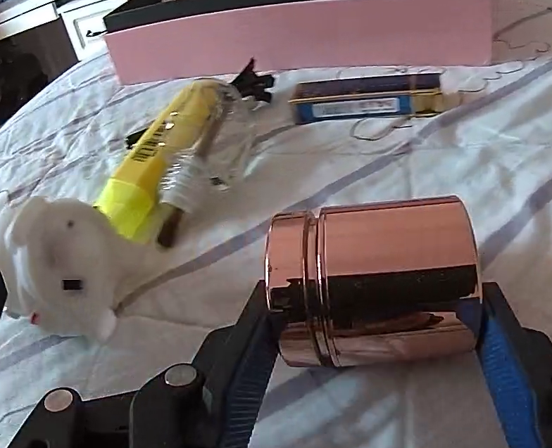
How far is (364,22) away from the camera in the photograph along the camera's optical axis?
23.7cm

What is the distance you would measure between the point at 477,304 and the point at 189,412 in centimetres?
6.9

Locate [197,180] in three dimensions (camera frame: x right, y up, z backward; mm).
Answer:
(-34, 18, -184)

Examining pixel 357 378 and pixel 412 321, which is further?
pixel 357 378

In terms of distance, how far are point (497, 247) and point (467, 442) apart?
0.071 meters

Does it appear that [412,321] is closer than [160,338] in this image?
Yes

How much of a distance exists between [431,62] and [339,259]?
0.192 metres

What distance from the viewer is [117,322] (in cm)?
15.5

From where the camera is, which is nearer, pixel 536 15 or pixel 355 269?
pixel 355 269

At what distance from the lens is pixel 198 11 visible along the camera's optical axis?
0.874 feet

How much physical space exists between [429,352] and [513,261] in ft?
0.169

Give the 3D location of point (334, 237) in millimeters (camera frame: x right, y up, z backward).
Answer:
(14, -3, -108)

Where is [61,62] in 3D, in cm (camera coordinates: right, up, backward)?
(-120.9, 81.3, -204.0)

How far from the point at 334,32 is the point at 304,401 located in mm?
215

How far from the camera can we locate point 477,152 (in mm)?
173

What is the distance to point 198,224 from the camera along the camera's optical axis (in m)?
0.184

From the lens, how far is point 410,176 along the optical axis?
17.4 centimetres

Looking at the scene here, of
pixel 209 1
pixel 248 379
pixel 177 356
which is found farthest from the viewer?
pixel 209 1

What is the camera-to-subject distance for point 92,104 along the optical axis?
307mm

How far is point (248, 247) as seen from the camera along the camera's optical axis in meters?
0.168

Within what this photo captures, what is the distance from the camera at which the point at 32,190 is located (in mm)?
239

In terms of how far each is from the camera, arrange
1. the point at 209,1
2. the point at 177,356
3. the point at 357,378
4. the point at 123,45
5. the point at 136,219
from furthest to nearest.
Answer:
the point at 123,45 → the point at 209,1 → the point at 136,219 → the point at 177,356 → the point at 357,378

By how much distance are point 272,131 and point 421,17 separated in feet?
0.365
